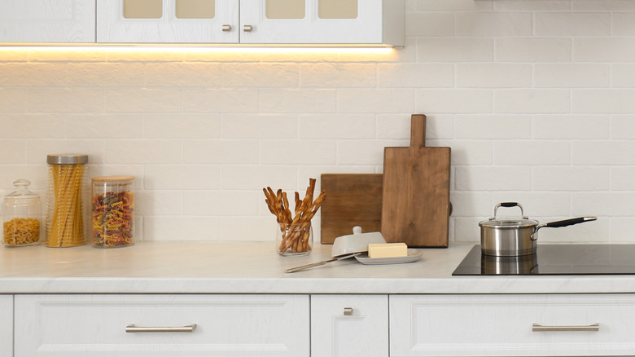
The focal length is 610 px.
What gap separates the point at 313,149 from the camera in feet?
7.90

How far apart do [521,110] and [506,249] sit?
0.60m

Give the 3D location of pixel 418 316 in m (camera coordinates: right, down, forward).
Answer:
(0.29, 0.40, 1.76)

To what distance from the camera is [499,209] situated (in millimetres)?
2389

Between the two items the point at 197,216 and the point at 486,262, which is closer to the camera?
the point at 486,262

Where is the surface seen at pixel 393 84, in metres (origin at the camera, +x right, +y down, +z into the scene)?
(0.30, -0.36, 2.38)

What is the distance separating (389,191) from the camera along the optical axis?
2307 mm

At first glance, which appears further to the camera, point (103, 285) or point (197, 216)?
point (197, 216)

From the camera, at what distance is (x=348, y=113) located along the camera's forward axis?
240 centimetres

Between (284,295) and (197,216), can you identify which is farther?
(197,216)

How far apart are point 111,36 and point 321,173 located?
913mm

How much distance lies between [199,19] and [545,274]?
1.35m

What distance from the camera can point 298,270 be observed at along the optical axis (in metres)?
1.84

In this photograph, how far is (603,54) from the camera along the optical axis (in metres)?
2.35

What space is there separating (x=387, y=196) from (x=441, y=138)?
12.5 inches

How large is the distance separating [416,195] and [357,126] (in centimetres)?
35

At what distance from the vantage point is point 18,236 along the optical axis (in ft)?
7.47

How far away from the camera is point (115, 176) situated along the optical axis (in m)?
2.36

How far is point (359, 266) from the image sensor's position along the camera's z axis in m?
1.92

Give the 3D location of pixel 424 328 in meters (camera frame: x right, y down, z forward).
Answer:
(0.31, 0.43, 1.76)

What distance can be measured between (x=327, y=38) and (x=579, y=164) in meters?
1.11
